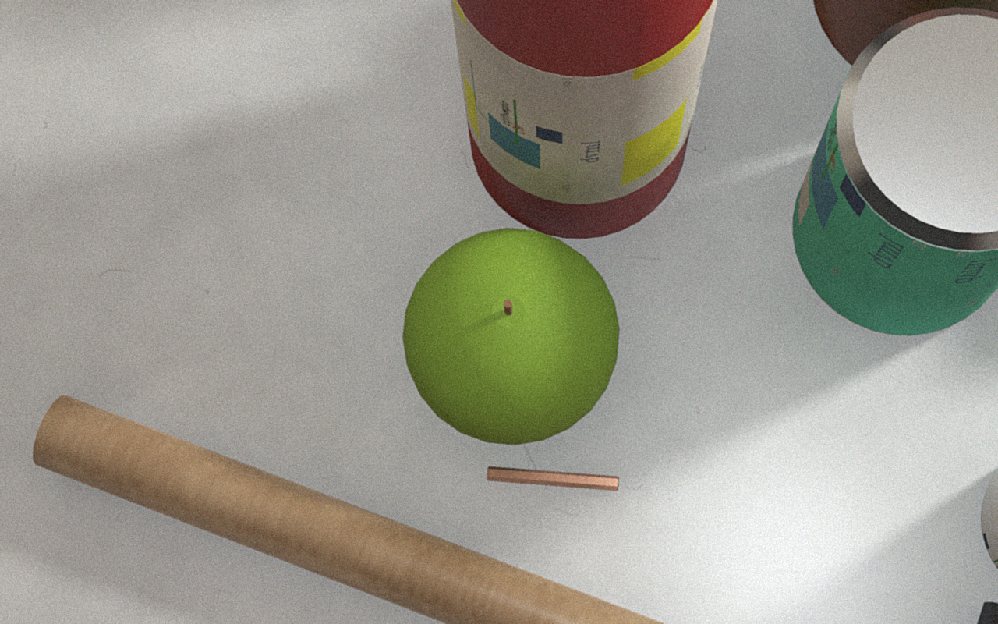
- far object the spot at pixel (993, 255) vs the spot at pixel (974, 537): The spot at pixel (974, 537)
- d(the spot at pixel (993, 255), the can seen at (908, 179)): 34 mm
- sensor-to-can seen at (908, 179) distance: 516 mm
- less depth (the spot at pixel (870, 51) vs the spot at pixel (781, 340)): The spot at pixel (870, 51)
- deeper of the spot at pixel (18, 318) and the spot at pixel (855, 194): The spot at pixel (18, 318)
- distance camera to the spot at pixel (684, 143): 600 mm
